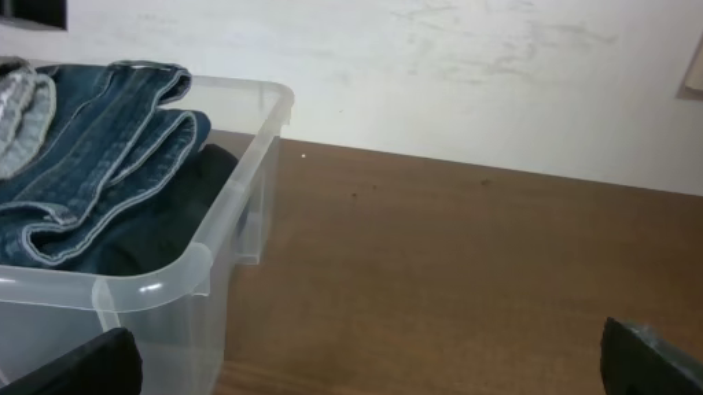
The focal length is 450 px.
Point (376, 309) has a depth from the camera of thirty-six centimetres.
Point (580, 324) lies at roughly thirty-seven centimetres from the camera.
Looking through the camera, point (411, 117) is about sixty-one centimetres away.
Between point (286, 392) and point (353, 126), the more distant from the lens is point (353, 126).
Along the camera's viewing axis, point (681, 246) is forty-nine centimetres out.
